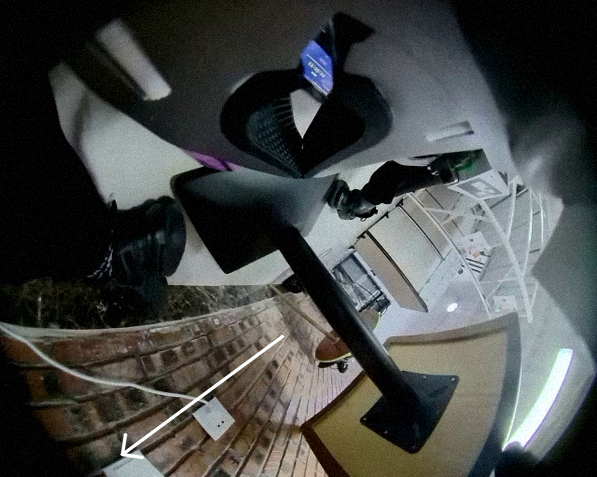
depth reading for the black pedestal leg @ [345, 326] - 28.8 cm.
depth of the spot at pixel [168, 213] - 15.3 cm.
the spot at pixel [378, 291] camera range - 465.9 cm.
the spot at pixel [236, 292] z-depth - 69.8 cm.
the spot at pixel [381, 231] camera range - 232.2 cm.
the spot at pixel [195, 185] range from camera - 17.8 cm.
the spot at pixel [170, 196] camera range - 18.2 cm.
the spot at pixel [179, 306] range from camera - 33.6 cm.
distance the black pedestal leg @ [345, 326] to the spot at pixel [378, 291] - 544.8 cm.
